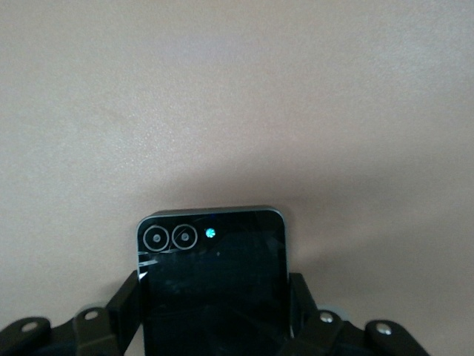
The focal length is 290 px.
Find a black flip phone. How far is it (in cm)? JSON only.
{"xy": [212, 270], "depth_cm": 14.0}
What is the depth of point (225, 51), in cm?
14.9
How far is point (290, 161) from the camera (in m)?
0.153
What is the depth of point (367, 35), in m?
0.152
